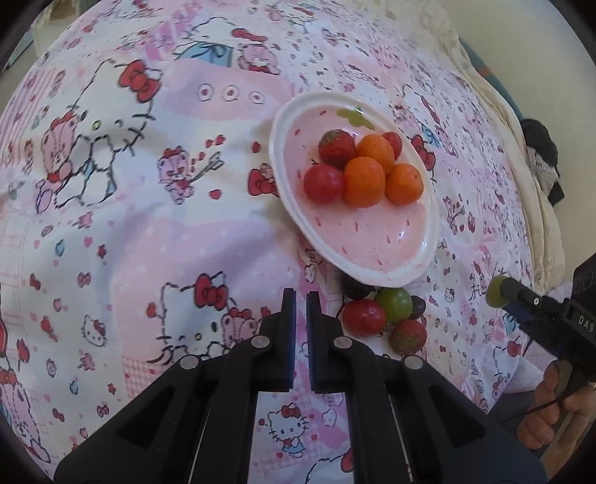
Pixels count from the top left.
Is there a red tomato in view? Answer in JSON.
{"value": true}
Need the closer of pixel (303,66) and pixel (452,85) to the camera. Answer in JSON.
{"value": "pixel (303,66)"}
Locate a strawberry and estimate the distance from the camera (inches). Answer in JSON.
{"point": [408, 336], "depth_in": 6.2}
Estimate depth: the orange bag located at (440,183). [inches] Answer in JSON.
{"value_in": null}
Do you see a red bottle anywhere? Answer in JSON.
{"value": false}
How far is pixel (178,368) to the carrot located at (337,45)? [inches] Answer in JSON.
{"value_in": null}
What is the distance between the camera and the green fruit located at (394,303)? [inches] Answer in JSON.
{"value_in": 6.7}
